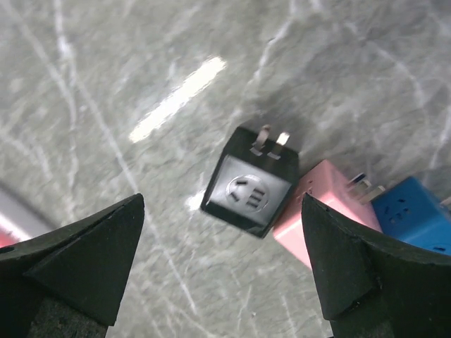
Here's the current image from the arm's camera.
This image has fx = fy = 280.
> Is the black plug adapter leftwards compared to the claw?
no
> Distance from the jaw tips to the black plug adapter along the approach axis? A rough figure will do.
38 millimetres
